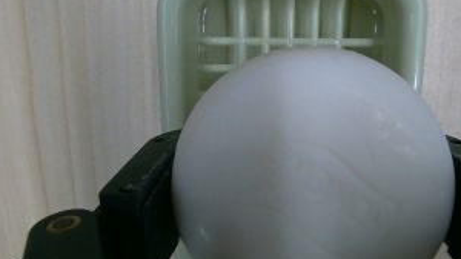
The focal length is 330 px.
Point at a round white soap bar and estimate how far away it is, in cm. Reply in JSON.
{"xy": [312, 180], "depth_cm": 6.6}
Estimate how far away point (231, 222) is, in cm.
7.0
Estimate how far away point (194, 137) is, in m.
0.071
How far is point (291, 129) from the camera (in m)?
0.065
